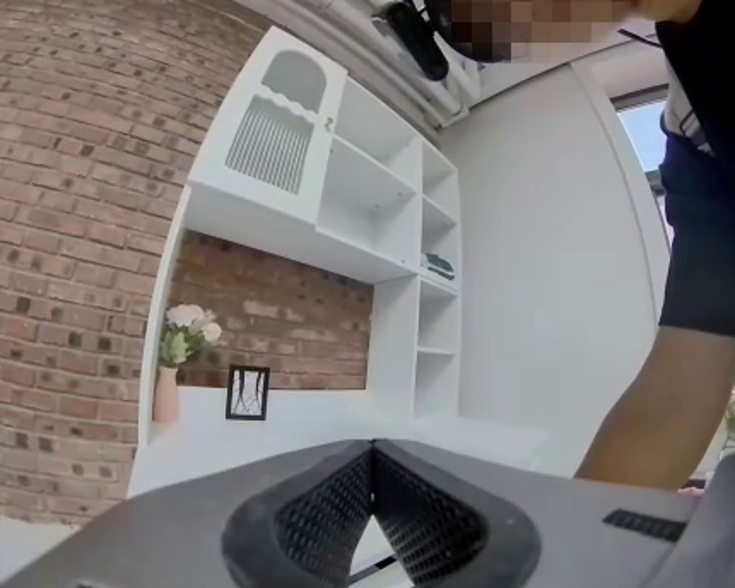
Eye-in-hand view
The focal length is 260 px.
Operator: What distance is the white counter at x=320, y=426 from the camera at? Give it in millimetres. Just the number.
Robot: 765
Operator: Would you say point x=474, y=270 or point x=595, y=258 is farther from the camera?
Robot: point x=474, y=270
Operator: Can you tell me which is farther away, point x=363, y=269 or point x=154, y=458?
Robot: point x=363, y=269
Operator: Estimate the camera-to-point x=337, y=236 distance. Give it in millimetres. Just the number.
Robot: 715
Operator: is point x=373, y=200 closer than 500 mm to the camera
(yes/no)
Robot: No
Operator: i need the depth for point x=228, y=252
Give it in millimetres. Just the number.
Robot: 818
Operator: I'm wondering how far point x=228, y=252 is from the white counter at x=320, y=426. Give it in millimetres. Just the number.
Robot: 658
